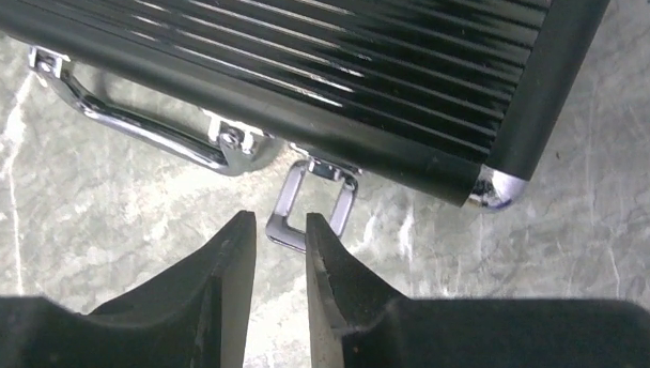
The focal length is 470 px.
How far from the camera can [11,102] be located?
9.55 inches

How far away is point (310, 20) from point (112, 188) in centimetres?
15.4

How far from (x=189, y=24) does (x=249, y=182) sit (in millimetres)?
89

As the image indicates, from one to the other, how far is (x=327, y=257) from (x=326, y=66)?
0.201ft

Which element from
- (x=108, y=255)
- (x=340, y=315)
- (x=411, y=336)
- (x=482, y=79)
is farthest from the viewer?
(x=108, y=255)

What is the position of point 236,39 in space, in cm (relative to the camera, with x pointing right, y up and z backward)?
(-2.8, 4.5, -14.2)

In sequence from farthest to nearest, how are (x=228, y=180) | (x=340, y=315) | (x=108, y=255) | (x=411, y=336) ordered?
(x=108, y=255), (x=228, y=180), (x=340, y=315), (x=411, y=336)

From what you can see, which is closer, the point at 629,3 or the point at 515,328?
the point at 515,328

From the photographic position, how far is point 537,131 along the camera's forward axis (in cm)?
12.7

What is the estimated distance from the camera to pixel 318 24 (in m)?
0.136

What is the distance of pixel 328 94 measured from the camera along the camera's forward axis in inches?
5.41

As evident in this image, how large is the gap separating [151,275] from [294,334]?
81 mm

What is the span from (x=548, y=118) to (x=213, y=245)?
9.4 cm

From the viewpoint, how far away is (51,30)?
15.6cm

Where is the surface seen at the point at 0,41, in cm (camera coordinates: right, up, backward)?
(-17.8, 7.8, -23.9)

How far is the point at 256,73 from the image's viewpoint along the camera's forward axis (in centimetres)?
14.2

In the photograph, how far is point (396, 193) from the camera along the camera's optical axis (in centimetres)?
20.3

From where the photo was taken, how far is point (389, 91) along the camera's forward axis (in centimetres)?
13.3

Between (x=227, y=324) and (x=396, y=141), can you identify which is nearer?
(x=227, y=324)

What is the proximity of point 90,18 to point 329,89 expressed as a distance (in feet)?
0.290

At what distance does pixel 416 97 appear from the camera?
13.2 cm

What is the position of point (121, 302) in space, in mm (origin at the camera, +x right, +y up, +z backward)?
(-34, -20, -76)

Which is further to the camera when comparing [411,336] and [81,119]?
[81,119]
